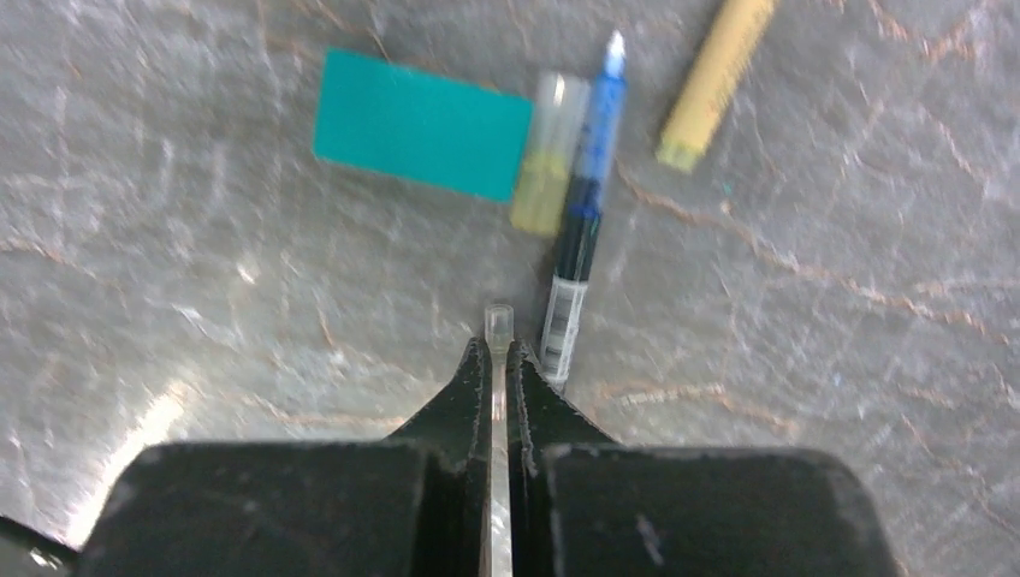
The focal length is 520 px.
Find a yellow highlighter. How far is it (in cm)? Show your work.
Position in the image: (710, 69)
Endpoints: (693, 68), (734, 88)
Size in pixels = √((734 − 693)² + (88 − 68)²) = 46 px
Real size ≈ 1.1 cm
Depth = focal length × real size ÷ size in pixels = 520 × 1.1 ÷ 46 = 12.4 cm
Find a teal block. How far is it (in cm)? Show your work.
Position in the image: (413, 125)
Endpoints: (320, 101), (521, 151)
Size in pixels = √((521 − 320)² + (151 − 101)²) = 207 px
Real size ≈ 4.8 cm
Depth = focal length × real size ÷ size in pixels = 520 × 4.8 ÷ 207 = 12.1 cm
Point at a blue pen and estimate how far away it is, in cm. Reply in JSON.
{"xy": [593, 162], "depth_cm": 13.6}
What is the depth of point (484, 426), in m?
0.087
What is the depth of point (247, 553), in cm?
3.1
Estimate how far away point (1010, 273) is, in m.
0.155
